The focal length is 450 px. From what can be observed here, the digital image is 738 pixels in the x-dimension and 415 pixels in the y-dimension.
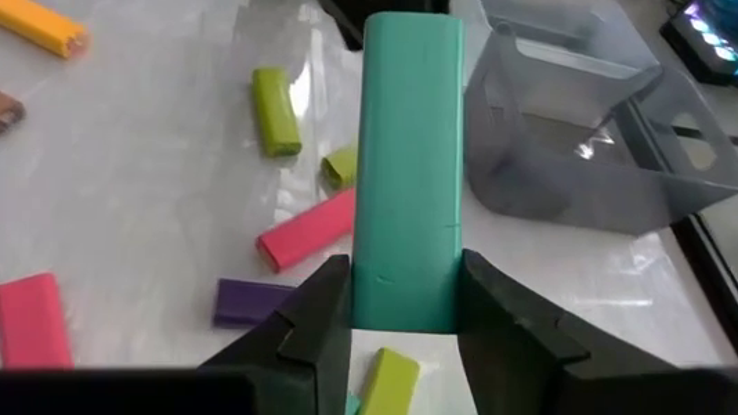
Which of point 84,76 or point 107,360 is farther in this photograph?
point 84,76

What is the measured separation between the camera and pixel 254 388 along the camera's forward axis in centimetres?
3.7

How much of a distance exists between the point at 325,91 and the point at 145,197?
0.168 metres

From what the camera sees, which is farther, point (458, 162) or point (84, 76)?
point (84, 76)

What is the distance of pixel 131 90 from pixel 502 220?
29.3cm

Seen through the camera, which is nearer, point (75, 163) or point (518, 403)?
point (518, 403)

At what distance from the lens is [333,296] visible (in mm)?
82

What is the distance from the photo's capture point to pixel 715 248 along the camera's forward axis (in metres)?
0.396

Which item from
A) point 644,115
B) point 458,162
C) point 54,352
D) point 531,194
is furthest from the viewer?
point 644,115

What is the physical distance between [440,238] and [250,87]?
28.9 centimetres

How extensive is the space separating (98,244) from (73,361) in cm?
6.5

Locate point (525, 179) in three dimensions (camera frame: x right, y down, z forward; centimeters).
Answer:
(11.0, -2.0, 32.2)

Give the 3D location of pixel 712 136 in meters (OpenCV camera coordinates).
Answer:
(0.274, -0.057, 0.369)

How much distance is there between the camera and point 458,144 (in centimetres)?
10.7

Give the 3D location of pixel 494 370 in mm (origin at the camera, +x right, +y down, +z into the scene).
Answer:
(22, 28, 79)

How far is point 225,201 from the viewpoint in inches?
11.38

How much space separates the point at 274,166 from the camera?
1.038 ft

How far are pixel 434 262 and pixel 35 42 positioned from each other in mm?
347

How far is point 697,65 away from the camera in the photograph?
272.0 centimetres

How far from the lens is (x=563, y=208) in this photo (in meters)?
0.353

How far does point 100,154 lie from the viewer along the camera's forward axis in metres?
0.278

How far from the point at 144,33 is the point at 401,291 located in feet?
1.130

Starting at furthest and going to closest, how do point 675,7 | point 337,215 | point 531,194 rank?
point 675,7 > point 531,194 > point 337,215
